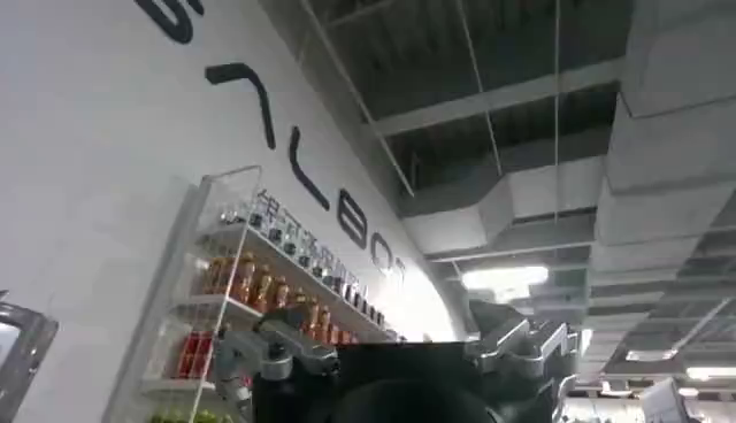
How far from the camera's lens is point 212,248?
161.0 centimetres

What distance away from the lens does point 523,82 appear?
106.47 inches
